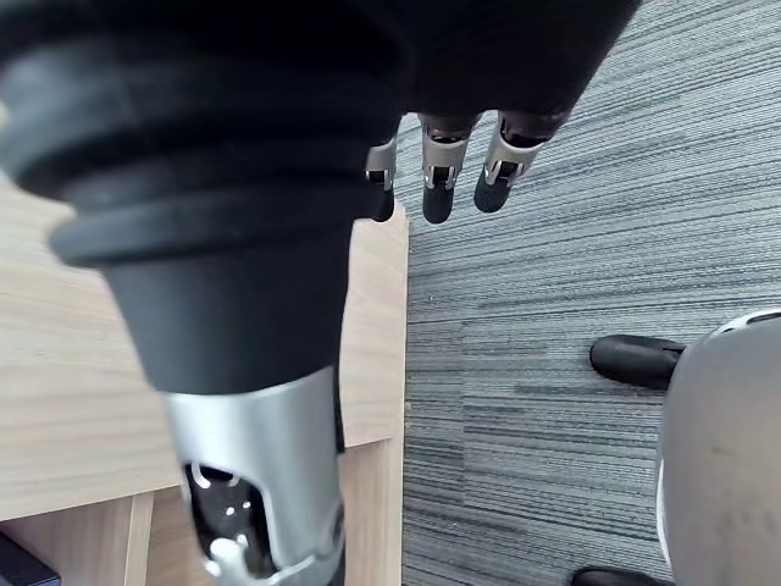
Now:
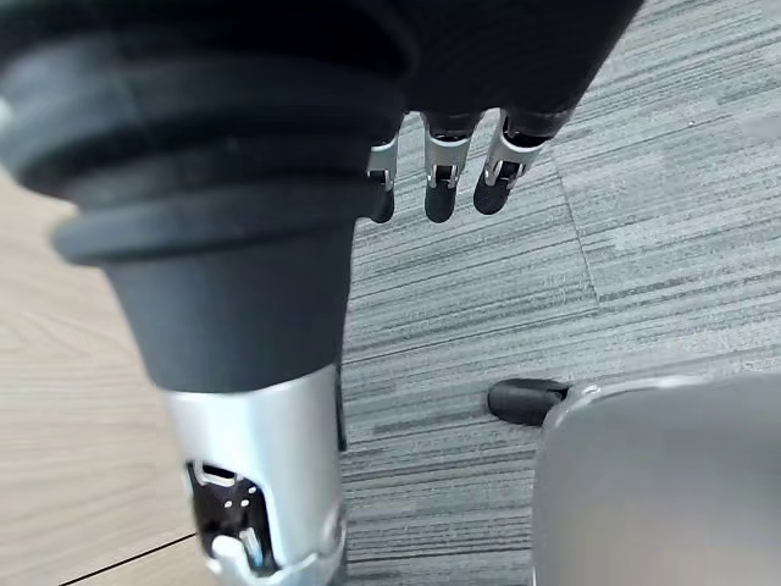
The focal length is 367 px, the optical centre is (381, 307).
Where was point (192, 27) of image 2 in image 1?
on the gripper
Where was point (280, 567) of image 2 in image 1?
on the gripper
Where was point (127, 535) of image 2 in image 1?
hidden
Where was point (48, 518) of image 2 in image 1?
hidden
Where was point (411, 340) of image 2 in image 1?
[572, 302]
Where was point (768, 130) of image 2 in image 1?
out of view
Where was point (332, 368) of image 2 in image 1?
on the gripper
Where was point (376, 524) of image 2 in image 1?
[506, 479]
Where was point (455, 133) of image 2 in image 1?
on the gripper
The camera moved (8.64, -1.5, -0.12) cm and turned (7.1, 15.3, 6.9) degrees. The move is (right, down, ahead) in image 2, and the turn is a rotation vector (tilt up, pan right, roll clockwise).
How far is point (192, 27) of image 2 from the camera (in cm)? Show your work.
In image 1: it moves with the camera, so can't triangulate
Depth ≈ 3.8 cm
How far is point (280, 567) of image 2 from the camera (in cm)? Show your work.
In image 1: it moves with the camera, so can't triangulate
Depth ≈ 6.1 cm
